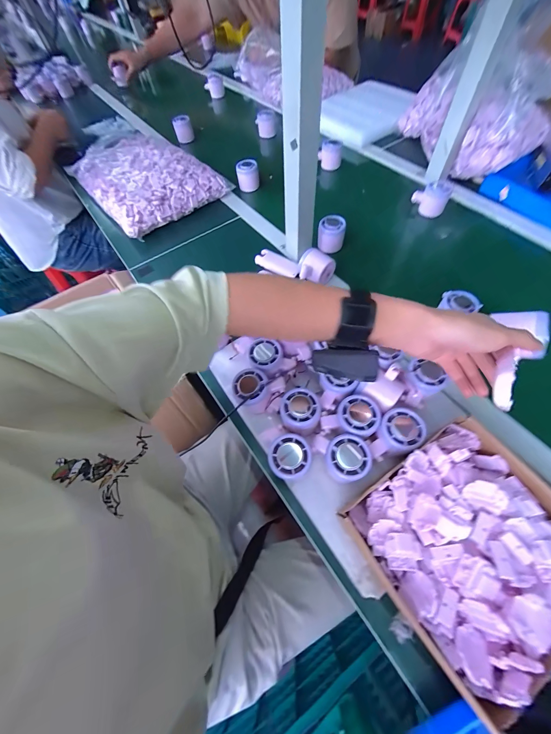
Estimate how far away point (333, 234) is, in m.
0.57
